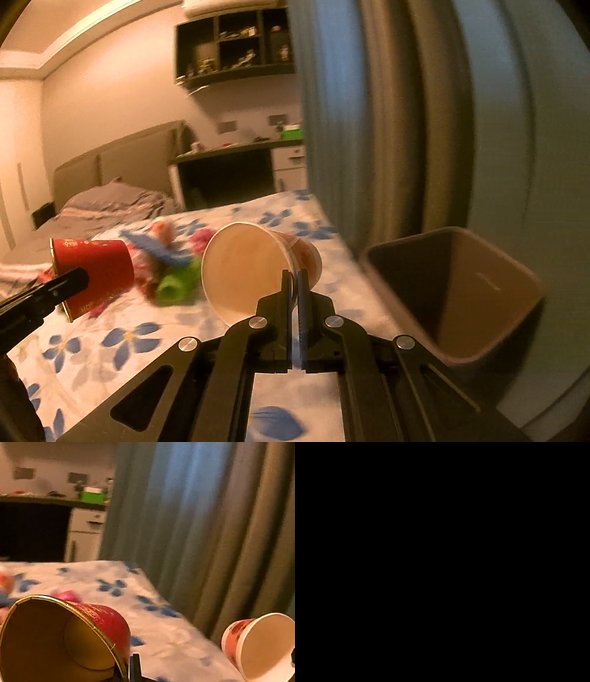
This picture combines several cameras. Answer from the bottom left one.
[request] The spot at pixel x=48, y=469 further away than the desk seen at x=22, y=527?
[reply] yes
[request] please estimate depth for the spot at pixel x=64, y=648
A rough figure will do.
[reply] approx. 6 inches
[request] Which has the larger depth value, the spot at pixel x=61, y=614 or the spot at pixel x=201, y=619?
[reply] the spot at pixel x=201, y=619
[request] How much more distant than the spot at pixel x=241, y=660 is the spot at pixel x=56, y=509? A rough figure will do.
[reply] approx. 49 inches
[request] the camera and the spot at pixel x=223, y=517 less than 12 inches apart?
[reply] no
